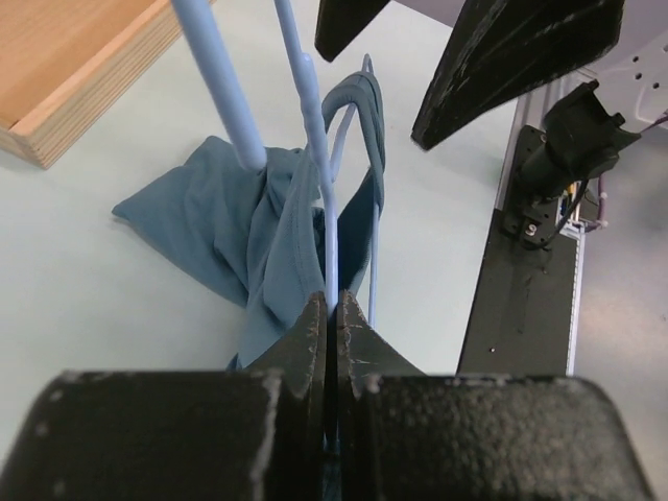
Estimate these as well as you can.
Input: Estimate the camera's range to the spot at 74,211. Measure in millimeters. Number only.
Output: 407
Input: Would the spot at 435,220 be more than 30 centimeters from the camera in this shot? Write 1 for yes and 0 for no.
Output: 1
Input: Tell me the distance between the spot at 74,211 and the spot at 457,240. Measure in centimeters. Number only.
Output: 41.9
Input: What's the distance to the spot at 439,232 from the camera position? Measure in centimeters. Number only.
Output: 49.2
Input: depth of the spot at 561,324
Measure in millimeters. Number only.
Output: 469
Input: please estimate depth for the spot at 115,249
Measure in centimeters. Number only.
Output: 39.9
